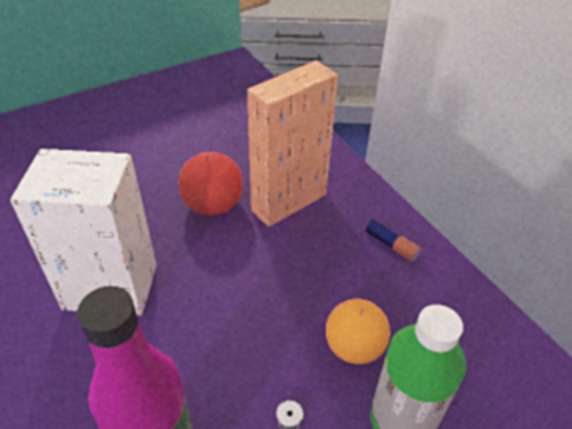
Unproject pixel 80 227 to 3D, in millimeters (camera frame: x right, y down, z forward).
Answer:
(-179, 11, 474)

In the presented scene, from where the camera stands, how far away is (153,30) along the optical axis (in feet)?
2.90

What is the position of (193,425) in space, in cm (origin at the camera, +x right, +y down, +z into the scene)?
(-8.2, 18.7, 48.9)

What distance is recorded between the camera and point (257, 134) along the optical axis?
0.58 meters

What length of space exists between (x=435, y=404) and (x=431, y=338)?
70 mm

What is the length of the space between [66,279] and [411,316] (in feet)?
1.14

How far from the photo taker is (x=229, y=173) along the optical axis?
0.63 meters

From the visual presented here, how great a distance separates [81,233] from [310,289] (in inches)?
9.61

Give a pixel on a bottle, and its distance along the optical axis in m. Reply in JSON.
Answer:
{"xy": [137, 400], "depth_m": 0.335}

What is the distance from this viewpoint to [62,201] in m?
0.45

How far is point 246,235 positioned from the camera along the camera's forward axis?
25.50 inches

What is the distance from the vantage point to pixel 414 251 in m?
0.61

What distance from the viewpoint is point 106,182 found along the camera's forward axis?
1.542 feet

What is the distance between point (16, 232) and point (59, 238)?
7.71 inches

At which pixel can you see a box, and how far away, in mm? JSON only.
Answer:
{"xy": [86, 224], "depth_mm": 470}

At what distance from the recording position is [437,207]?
119.4 centimetres

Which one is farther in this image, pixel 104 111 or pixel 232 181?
pixel 104 111

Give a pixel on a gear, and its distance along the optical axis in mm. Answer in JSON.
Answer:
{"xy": [289, 415], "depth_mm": 496}
